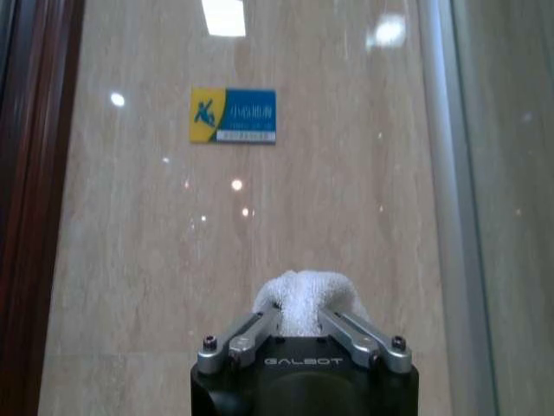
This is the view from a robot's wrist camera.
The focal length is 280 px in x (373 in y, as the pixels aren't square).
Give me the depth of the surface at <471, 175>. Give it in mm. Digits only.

366

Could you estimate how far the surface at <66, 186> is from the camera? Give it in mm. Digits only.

361

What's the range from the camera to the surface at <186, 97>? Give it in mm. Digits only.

390

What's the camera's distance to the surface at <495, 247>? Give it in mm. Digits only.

339

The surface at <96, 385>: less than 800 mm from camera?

yes

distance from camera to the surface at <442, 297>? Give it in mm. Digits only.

365

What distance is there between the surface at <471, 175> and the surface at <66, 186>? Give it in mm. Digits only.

527

